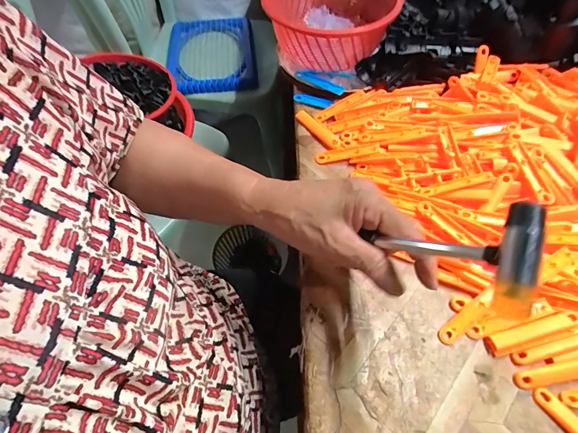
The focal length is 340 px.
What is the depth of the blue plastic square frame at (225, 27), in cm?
98.3
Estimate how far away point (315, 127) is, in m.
0.428
